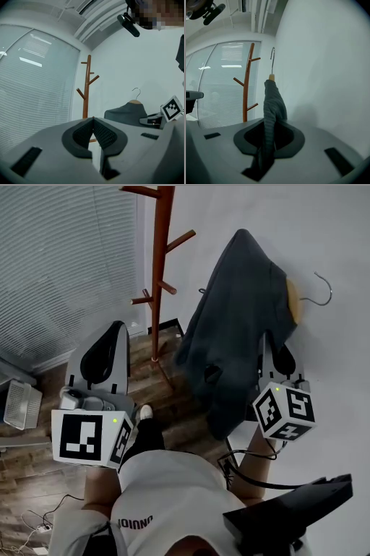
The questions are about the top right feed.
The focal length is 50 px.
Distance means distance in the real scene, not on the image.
From pixel (296, 113), how far is pixel (226, 117)? Round it. Answer: Roughly 0.84 m
Which has the larger depth value, pixel (244, 50) or pixel (226, 117)? Answer: Pixel (244, 50)
What's the depth to pixel (245, 63)? Round it. Answer: Roughly 0.67 m
Can you measure pixel (245, 63) to pixel (292, 76)? Round it. Answer: Roughly 0.72 m
How far from pixel (244, 50) is pixel (293, 77)? Round it. Answer: Roughly 0.97 m
How far is pixel (230, 94) from where the picture was taken? Round it. Answer: Roughly 0.55 m
Checking: how far is pixel (296, 113) from my camera right now? Round it. Answer: Roughly 0.35 m
Let me know whether pixel (293, 77) is farther from the camera than 0.19 m. Answer: Yep
